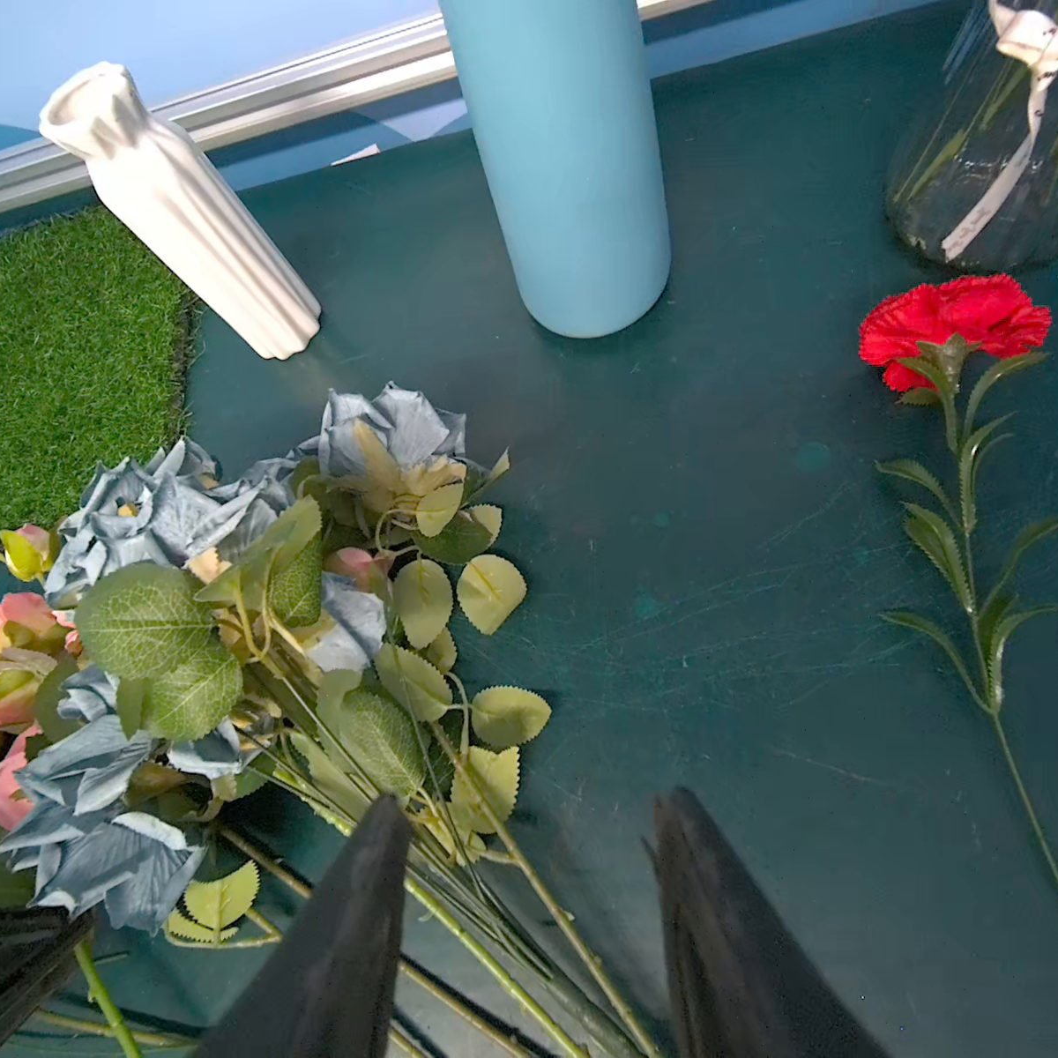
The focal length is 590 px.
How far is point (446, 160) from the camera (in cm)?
49.8
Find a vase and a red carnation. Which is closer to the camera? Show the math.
Vase: pixel (158, 182), depth ≈ 32.5 cm
Red carnation: pixel (980, 306), depth ≈ 27.7 cm
Comparison: 27.7 < 32.5
Answer: red carnation
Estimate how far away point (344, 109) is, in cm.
45.8
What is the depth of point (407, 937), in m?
0.281
